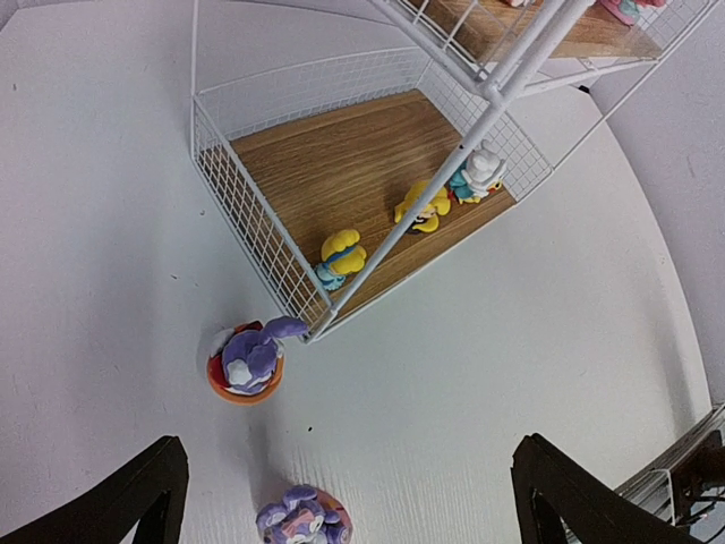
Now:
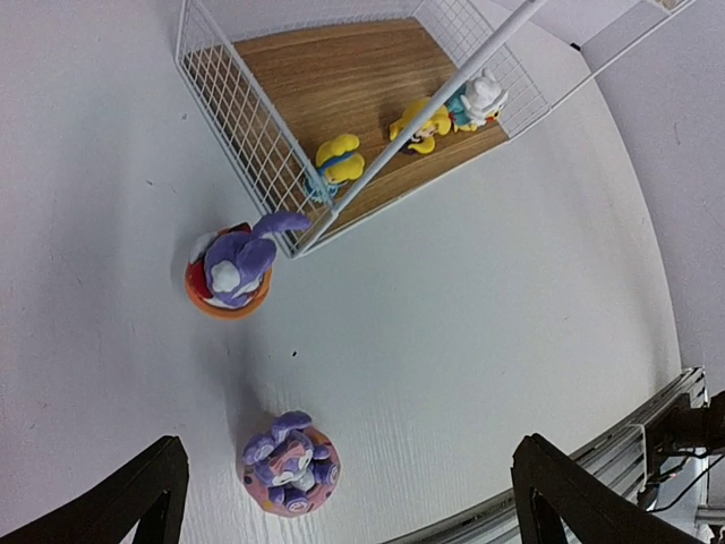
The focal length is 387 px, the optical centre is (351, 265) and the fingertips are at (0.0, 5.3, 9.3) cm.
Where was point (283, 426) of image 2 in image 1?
[292, 497]
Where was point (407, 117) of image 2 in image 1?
[409, 200]
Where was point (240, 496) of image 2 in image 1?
out of view
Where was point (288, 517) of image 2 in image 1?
out of view
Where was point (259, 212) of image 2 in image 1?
[275, 302]
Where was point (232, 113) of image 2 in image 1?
[244, 213]
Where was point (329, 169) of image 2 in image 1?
[332, 264]
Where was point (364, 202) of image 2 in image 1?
[372, 286]
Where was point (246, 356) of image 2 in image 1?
[266, 432]
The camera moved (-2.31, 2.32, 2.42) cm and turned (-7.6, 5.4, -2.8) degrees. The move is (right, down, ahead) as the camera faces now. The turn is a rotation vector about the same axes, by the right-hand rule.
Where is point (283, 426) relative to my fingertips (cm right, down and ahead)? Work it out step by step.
Same point in image 1: (292, 497)
Lens distortion: too large to triangulate
Estimated depth: about 16.8 cm
Right of the camera: about -3.2 cm
Down from the camera: about 7.5 cm
Offset = (right, down, depth) - fingertips = (-3.2, 7.5, 16.8) - (0.0, 5.3, 9.3) = (-3.2, 2.2, 7.5) cm
Is that point where the fingertips would close? no
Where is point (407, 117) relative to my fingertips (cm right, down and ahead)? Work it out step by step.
Same point in image 1: (409, 200)
Lens distortion: too large to triangulate
Estimated depth: about 29.5 cm
Right of the camera: about 4.5 cm
Down from the camera: about -12.0 cm
Offset = (right, down, depth) - fingertips = (4.5, -12.0, 29.5) - (0.0, 5.3, 9.3) = (4.5, -17.3, 20.2) cm
Is that point where the fingertips would close? no
